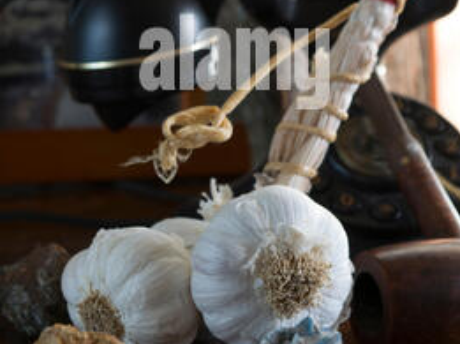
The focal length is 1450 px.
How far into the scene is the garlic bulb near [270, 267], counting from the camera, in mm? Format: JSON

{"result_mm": 491}

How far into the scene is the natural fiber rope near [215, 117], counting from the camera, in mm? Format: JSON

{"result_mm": 548}

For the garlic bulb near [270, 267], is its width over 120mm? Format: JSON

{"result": false}

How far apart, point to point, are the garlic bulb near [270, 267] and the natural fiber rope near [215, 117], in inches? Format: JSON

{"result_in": 3.1}

